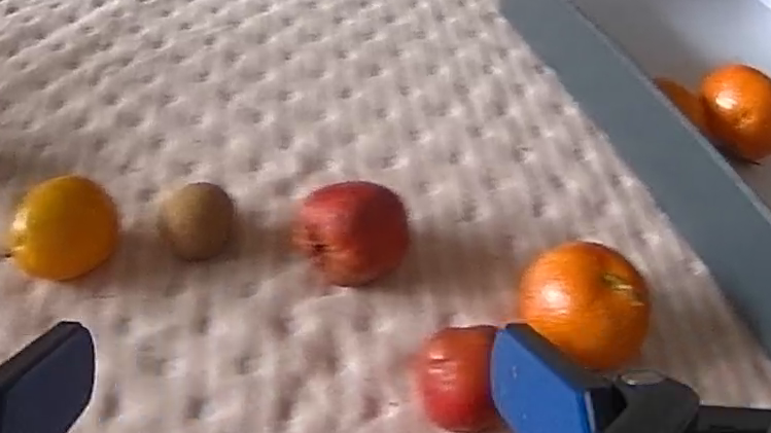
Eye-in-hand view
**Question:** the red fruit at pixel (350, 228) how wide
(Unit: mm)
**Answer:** 36 mm or so.

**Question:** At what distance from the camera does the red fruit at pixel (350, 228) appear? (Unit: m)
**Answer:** It's about 0.228 m away.

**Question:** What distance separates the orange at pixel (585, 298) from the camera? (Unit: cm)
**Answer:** Its depth is about 20.0 cm.

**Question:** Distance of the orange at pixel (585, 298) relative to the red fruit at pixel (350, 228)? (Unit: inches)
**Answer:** ~2.8 in

